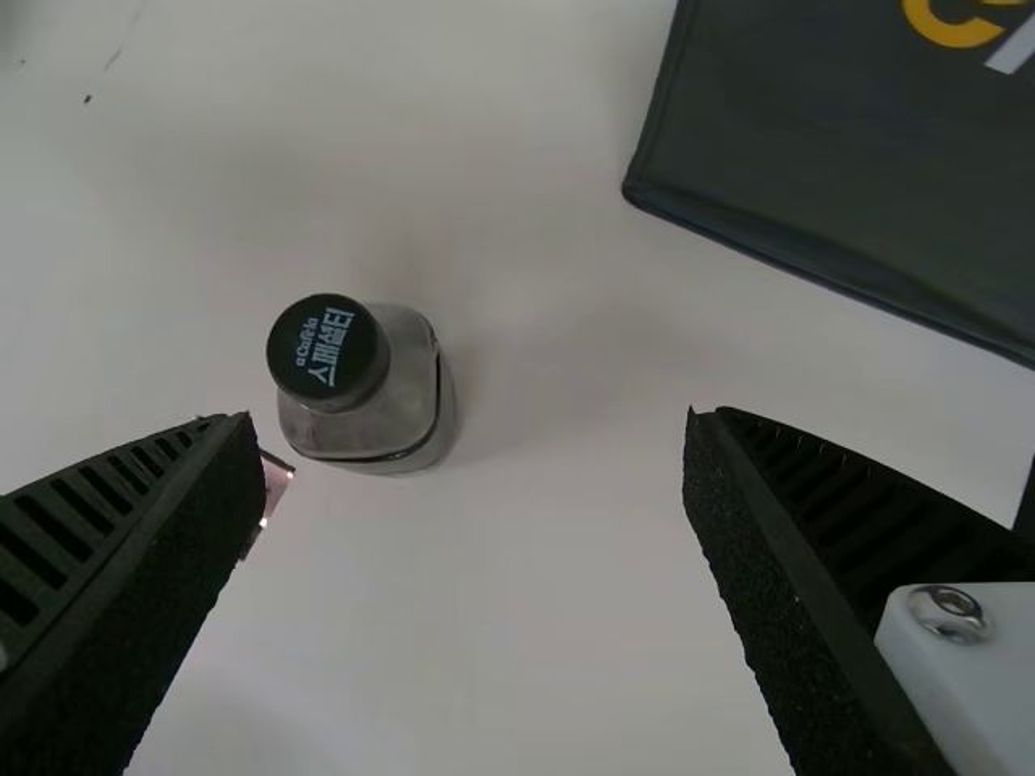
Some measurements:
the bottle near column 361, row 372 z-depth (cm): 21.4
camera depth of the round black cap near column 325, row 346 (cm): 21.6
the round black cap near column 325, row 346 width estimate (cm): 4.1
